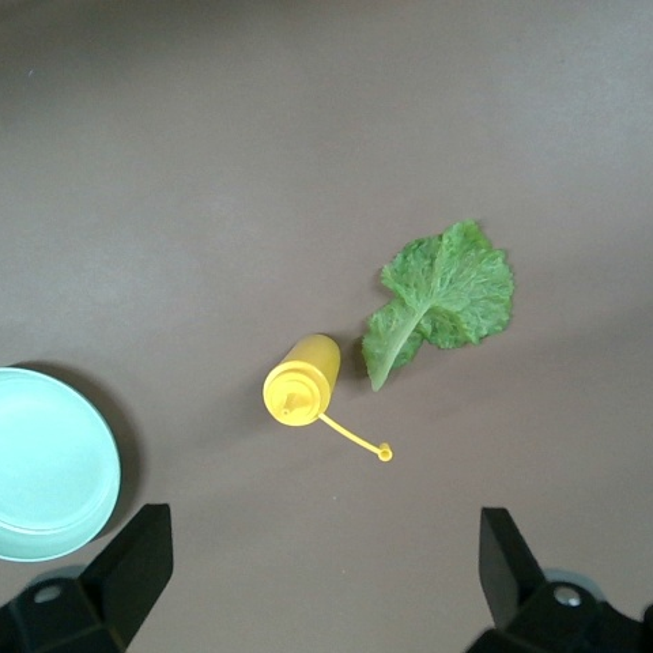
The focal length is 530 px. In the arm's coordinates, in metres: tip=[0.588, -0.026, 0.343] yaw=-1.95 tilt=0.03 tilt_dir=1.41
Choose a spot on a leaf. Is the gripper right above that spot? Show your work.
Leaf: pixel (448, 279)
Spot straight below the gripper: (360, 346)
Offset right in the image ≈ 0.081 m
Offset up in the image ≈ 0.065 m
Image right, in the arm's axes = (cos(yaw), sin(yaw)) = (cos(-1.95), sin(-1.95)) = (-0.370, -0.929)
Image up, in the arm's axes = (-sin(yaw), cos(yaw)) = (0.929, -0.370)
Move = offset right * image right + offset up * image up = 0.081 * (-0.370, -0.929) + 0.065 * (0.929, -0.370) = (0.030, -0.099) m
New position = tip + move = (0.588, -0.026) + (0.030, -0.099) = (0.618, -0.125) m
Length of the move = sqrt(0.030^2 + (-0.099)^2) = 0.103 m
Lined up (within 0.02 m)? 0.103 >= 0.02, so no
